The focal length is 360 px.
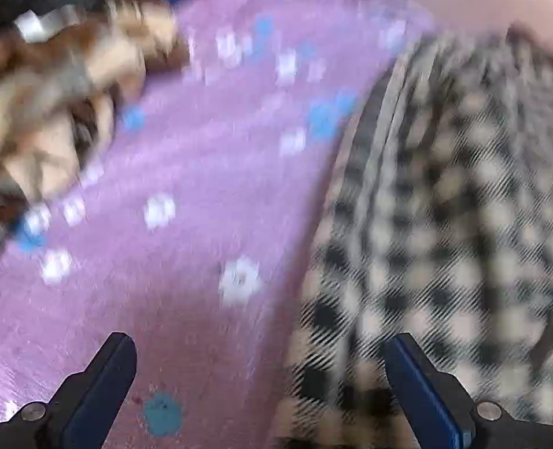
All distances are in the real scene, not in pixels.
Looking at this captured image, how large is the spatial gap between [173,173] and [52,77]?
0.128 metres

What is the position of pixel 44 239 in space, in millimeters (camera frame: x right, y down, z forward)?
(-181, 10, 236)

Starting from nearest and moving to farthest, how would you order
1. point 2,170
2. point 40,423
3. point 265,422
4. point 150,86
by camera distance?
point 40,423 < point 265,422 < point 2,170 < point 150,86

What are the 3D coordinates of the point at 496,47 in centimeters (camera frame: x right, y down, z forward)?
(27.4, -22.2, 34.0)

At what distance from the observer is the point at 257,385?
167 mm

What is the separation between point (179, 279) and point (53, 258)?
10.6 centimetres

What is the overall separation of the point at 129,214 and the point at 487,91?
323mm

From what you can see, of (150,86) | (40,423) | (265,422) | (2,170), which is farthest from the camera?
(150,86)

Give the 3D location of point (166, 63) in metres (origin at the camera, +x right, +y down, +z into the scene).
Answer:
(-0.122, -0.183, 0.359)

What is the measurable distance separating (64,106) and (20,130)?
4.6 cm

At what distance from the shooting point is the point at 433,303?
0.168m

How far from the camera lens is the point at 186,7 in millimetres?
410

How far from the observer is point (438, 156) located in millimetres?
228

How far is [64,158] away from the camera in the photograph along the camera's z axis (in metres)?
0.254

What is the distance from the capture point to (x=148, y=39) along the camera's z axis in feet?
1.137

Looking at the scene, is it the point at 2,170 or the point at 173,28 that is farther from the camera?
the point at 173,28

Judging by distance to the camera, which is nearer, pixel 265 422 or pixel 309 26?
pixel 265 422

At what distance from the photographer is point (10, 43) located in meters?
0.191

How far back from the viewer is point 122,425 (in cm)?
15.4

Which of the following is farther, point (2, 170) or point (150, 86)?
point (150, 86)

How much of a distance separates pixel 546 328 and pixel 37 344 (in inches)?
12.55

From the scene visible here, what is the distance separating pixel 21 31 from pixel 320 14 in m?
0.373

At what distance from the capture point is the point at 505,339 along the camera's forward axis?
0.158 metres
